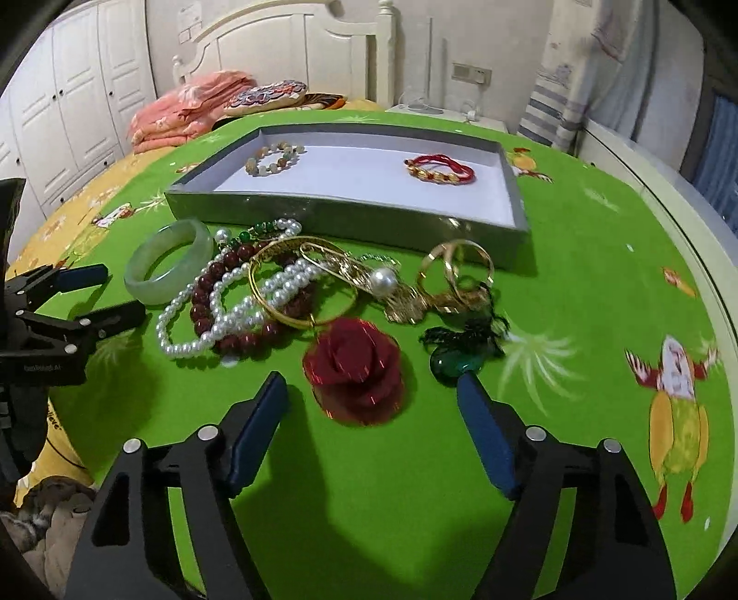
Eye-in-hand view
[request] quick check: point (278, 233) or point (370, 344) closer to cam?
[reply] point (370, 344)
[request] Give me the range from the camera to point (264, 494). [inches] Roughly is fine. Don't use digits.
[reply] four inches
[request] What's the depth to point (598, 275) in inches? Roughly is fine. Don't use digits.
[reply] seven inches
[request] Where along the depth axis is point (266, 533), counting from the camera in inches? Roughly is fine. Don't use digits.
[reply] three inches
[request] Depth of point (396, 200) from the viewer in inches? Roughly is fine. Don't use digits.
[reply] eight inches
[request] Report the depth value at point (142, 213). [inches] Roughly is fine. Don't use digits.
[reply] ten inches
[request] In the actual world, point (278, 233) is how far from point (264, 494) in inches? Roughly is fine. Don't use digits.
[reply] six inches
